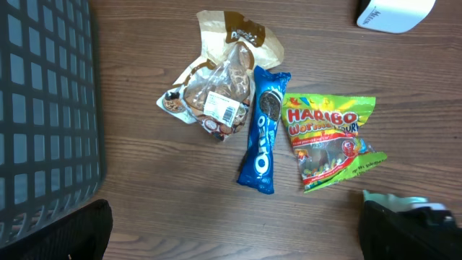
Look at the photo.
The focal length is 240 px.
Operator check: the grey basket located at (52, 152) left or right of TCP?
left
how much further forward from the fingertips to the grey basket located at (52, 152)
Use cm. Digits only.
14
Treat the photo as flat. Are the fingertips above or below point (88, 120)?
below
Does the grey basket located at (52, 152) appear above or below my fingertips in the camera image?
above
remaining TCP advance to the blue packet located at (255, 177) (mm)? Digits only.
217
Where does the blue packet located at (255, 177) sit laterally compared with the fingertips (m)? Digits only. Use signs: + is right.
+0.04
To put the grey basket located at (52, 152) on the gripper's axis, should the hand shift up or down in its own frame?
down
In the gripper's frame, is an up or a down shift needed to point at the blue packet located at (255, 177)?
down
